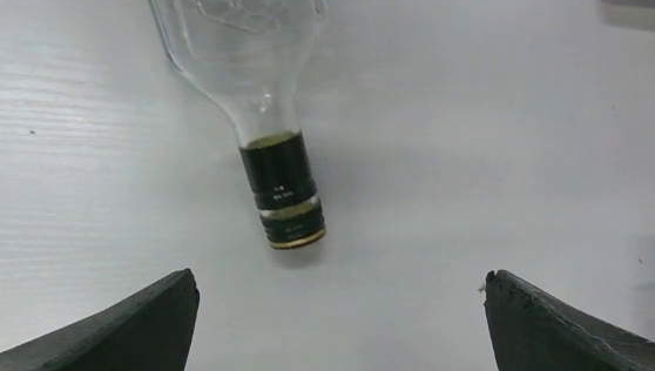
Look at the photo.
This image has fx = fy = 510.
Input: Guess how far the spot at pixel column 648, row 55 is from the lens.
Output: It's 0.347 m away.
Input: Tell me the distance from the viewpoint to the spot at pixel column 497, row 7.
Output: 0.317 m or so.
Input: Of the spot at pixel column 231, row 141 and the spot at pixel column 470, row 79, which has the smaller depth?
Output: Should be the spot at pixel column 231, row 141.
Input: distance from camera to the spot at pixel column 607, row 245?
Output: 0.307 m.
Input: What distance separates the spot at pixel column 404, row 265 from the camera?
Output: Approximately 0.268 m.
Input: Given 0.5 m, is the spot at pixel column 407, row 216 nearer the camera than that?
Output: yes
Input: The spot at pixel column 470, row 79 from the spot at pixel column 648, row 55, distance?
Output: Straight line: 0.146 m.
